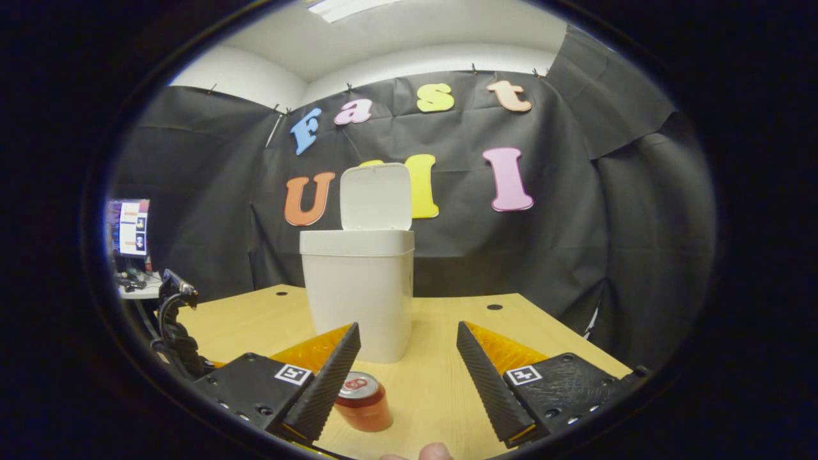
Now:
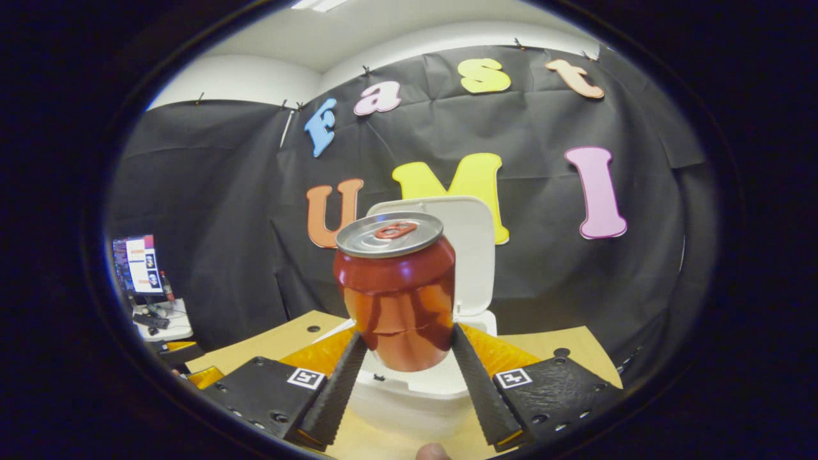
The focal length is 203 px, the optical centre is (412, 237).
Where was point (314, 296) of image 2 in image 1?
[282, 270]
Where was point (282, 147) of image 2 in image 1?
[268, 145]
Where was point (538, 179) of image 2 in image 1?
[462, 171]
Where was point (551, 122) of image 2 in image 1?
[478, 132]
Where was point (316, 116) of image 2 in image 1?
[302, 122]
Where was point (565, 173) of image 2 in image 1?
[482, 167]
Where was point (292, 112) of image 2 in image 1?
[281, 115]
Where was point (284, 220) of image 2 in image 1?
[264, 205]
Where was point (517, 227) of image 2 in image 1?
[444, 204]
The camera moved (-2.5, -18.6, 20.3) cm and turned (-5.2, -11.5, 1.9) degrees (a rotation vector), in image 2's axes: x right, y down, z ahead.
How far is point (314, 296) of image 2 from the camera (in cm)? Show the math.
Same point in image 1: (282, 270)
Lens distortion: too large to triangulate
Depth by eye: about 83.7 cm
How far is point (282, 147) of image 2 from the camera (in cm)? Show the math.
Same point in image 1: (268, 145)
Lens distortion: too large to triangulate
Depth by eye: about 94.5 cm
